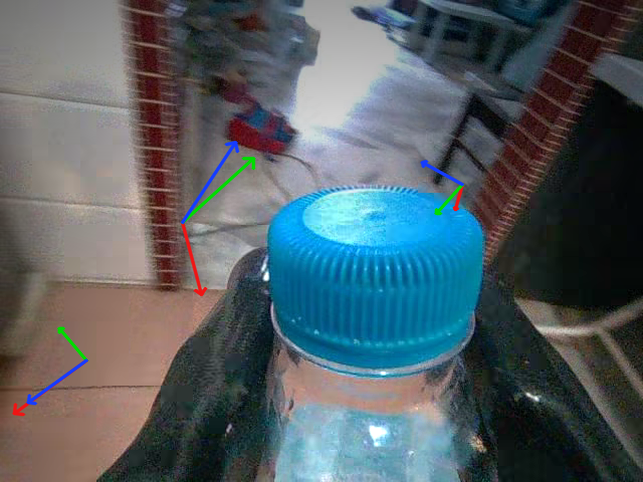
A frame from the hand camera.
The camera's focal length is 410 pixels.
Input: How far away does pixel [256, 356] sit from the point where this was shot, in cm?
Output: The depth is 6.3 centimetres.
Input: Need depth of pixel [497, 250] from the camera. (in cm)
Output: About 111.2 centimetres from the camera.
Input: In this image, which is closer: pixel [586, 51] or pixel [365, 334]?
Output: That would be pixel [365, 334].
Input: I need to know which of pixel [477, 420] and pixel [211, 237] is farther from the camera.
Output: Pixel [211, 237] is further away.
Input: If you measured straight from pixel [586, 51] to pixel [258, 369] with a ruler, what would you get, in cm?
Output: 105.7 centimetres or so.
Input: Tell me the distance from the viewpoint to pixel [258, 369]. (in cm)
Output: It's about 6.3 centimetres away.
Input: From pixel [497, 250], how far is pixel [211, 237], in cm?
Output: Roughly 79.6 centimetres.
